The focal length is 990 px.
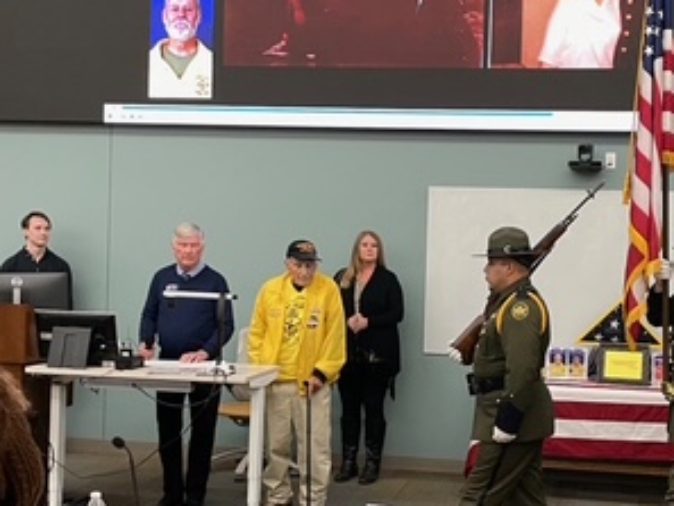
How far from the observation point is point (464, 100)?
6852mm

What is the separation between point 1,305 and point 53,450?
80cm

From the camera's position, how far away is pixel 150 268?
756cm

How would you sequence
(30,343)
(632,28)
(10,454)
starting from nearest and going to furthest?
(10,454) → (30,343) → (632,28)

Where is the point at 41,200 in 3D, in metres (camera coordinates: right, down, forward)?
(-2.19, -0.39, 7.74)

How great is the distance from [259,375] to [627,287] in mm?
1893

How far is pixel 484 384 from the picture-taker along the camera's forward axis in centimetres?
440

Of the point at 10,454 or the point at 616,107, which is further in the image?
the point at 616,107

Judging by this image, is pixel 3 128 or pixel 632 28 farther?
pixel 3 128

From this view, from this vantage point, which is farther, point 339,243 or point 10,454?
point 339,243

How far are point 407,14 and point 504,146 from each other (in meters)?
1.14

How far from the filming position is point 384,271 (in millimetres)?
6612

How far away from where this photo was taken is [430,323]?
695cm

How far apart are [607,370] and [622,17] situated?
2400 millimetres

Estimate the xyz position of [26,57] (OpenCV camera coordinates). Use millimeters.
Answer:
(-2276, -1441, 7681)

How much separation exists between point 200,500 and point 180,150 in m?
2.79

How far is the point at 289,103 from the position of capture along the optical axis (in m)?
7.18

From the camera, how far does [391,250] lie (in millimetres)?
7070

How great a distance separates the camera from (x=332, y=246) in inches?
284

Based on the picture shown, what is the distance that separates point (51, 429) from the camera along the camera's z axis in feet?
17.5

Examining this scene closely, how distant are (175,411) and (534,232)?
269 centimetres

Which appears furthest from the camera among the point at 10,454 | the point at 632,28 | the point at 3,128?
the point at 3,128

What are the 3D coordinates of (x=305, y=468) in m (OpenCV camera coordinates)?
(-0.16, 1.15, 5.33)
